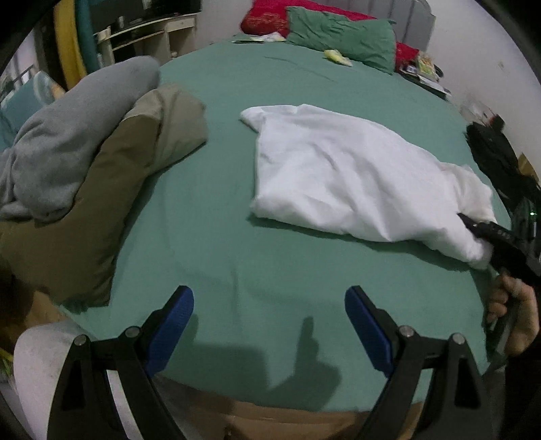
Give a pixel on a bed, and its distance along the optical axis in centimeters. (271, 271), 18 centimetres
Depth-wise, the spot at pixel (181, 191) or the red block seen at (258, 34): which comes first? I don't see the red block anywhere in the frame.
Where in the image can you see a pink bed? I don't see a pink bed.
